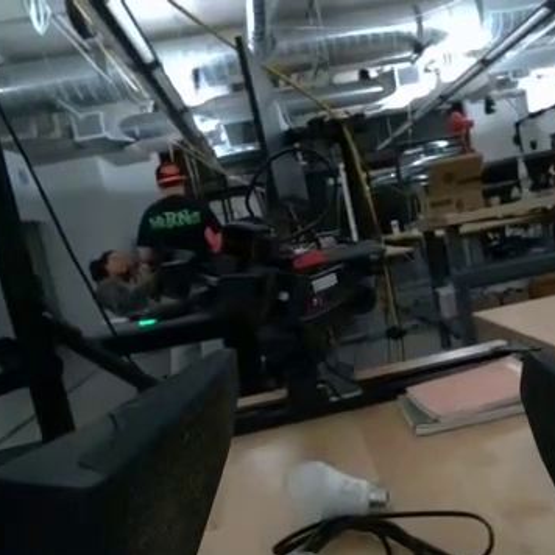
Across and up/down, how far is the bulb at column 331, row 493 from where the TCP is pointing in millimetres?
12 millimeters left and 285 millimeters down
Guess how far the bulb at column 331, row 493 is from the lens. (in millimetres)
461 millimeters
